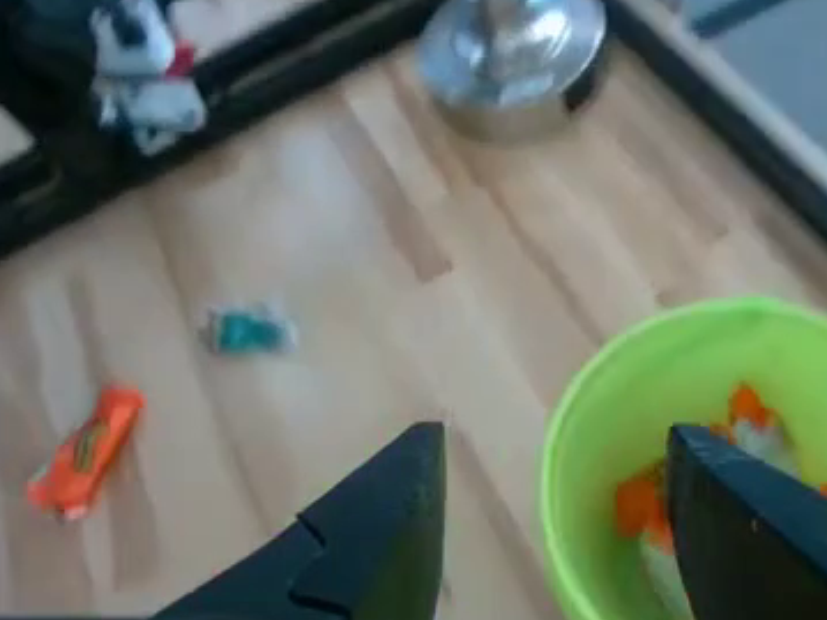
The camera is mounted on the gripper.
Q: With respect to the gripper, is the round green cup @ column 818, row 388 located on the left or on the right?
A: Right
Q: How much reach is still needed along the approach axis to get level with the round green cup @ column 818, row 388? (Unit: inches)
A: Around 7.3 inches
